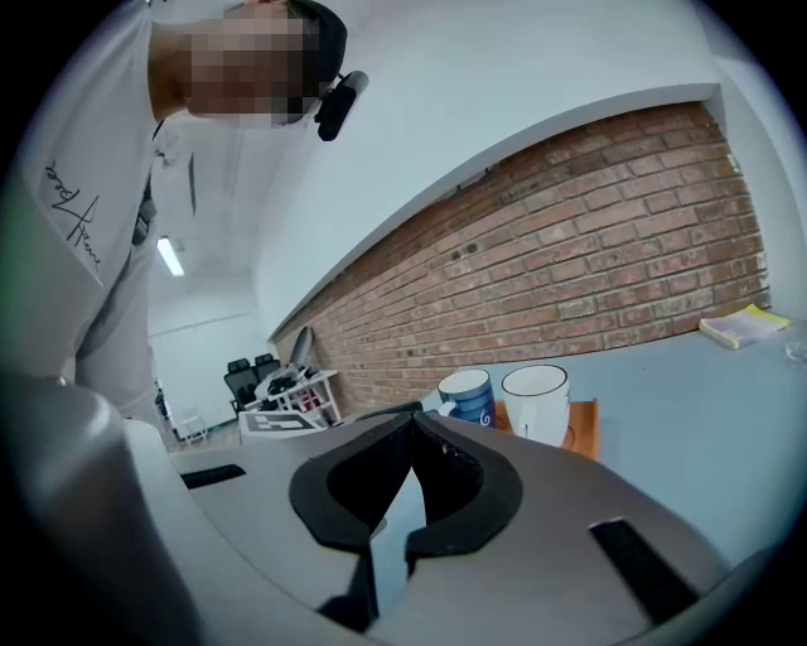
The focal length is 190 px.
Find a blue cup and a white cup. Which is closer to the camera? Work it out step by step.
Blue cup: at (467, 394), depth ≈ 22.9 cm
White cup: at (536, 409), depth ≈ 16.9 cm
Depths: 16.9 < 22.9
Closer to the camera: white cup
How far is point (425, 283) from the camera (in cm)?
79.6
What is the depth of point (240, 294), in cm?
308.1
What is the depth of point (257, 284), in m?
2.82
